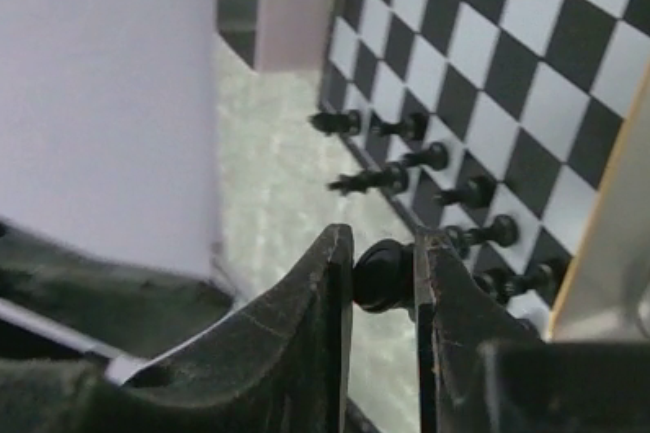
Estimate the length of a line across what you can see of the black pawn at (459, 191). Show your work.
True span ≈ 2.6 cm
Endpoints: (440, 191), (494, 191)
Span in pixels = 494 - 440 = 54 px
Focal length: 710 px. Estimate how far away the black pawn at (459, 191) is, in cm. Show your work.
Depth = focal length · true span / span in pixels = 710 · 2.6 / 54 = 34.2 cm
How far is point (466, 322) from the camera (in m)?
0.091
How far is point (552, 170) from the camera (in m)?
0.303
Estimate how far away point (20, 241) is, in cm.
21.6
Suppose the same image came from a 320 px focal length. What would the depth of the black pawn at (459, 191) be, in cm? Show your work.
Depth = focal length · true span / span in pixels = 320 · 2.6 / 54 = 15.4 cm
